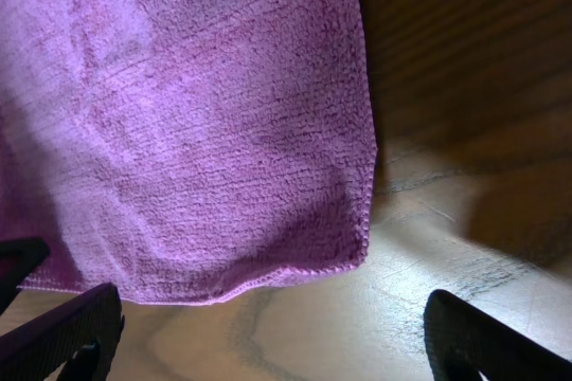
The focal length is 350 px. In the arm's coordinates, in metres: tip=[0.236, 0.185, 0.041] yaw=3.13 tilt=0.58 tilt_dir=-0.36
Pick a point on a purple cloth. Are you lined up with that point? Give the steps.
Purple cloth: pixel (178, 112)
Where the gripper would land: (332, 255)
Offset right in the picture ≈ -0.084 m
Offset up in the picture ≈ 0.053 m
Picture right, in the arm's axes = (cos(yaw), sin(yaw)) = (cos(3.13), sin(3.13)) = (-1.000, 0.012)
Picture up, in the arm's axes = (-sin(yaw), cos(yaw)) = (-0.012, -1.000)
Move = offset right × picture right + offset up × picture up = -0.084 × (-1.000, 0.012) + 0.053 × (-0.012, -1.000) = (0.083, -0.054) m
Target = tip + move = (0.236, 0.185) + (0.083, -0.054) = (0.319, 0.131) m
Length of the move = √(0.083² + (-0.054)²) = 0.099 m
Lined up (within 0.02 m)? 0.099 ≥ 0.02, so no
